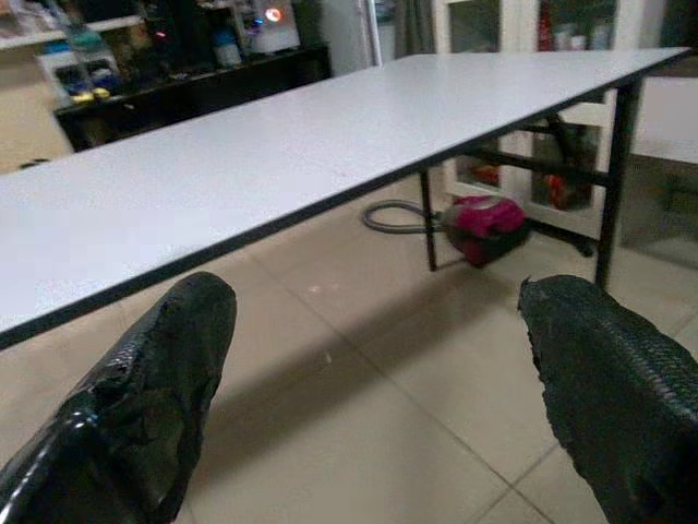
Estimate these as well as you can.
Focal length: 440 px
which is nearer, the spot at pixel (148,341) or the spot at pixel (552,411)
It's the spot at pixel (148,341).
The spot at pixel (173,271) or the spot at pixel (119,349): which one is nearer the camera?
The spot at pixel (119,349), I think.
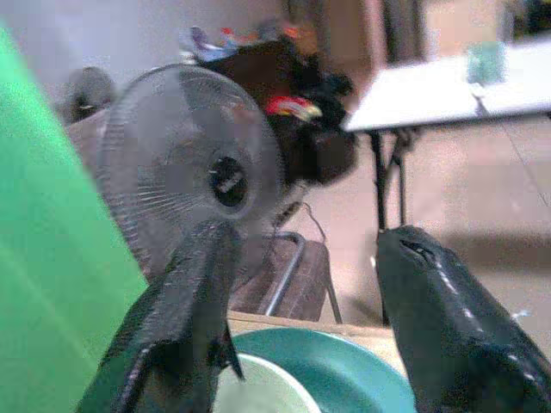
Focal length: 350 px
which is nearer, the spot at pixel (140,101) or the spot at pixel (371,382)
It's the spot at pixel (371,382).
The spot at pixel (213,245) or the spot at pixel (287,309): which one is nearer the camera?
The spot at pixel (213,245), I think.
